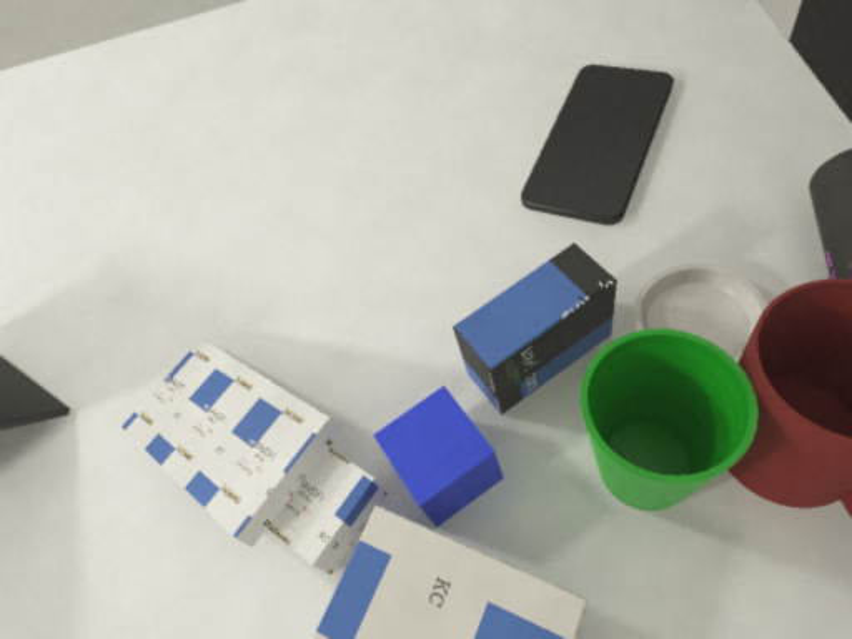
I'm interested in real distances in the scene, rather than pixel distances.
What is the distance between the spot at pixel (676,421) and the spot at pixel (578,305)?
8.0 centimeters
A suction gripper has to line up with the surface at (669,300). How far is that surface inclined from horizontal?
1°
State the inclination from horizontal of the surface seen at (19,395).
51°
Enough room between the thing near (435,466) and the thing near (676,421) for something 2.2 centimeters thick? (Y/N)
Y
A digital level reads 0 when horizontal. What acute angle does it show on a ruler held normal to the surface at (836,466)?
1°
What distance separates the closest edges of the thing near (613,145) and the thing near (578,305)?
6.3 centimeters
